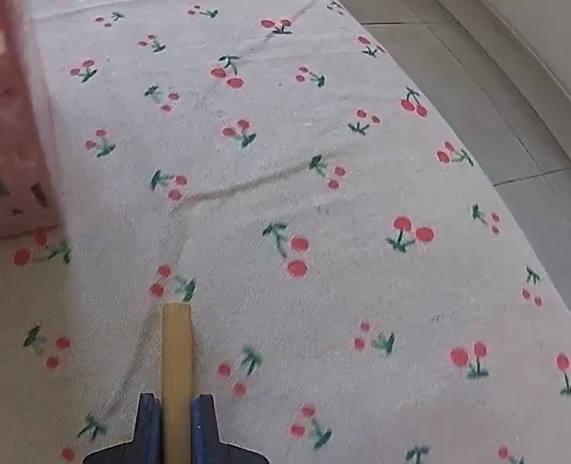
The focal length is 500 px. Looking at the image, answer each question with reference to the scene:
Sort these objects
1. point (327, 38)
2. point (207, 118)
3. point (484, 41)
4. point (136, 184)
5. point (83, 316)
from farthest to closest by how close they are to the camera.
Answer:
point (484, 41)
point (327, 38)
point (207, 118)
point (136, 184)
point (83, 316)

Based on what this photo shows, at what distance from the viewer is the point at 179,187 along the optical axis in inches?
6.13

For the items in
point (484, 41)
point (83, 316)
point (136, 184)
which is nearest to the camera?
point (83, 316)

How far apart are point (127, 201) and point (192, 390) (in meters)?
0.062

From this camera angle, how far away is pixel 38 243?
0.136 metres

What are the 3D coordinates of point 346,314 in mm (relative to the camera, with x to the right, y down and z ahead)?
(18, 24, 145)

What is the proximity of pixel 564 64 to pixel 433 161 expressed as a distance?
20.90 inches

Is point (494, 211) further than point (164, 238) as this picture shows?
Yes

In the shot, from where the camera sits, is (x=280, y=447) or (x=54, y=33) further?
(x=54, y=33)

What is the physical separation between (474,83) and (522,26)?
11.7cm

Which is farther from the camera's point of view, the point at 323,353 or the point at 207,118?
the point at 207,118

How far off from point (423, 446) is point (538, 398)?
4.8cm

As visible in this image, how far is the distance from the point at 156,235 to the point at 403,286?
7.7 centimetres

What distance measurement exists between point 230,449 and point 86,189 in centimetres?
9.6

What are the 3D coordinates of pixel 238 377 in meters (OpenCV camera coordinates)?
(-0.012, 0.038, 0.128)

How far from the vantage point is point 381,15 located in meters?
0.715

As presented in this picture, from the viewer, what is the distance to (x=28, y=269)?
0.131 meters

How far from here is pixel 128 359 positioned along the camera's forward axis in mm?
124

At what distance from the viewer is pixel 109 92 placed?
17.2 centimetres

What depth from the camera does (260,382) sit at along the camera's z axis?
0.424 feet

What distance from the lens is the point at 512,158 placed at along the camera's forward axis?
610 mm

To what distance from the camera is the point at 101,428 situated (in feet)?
0.373

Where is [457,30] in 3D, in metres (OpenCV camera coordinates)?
(0.291, -0.328, 0.747)
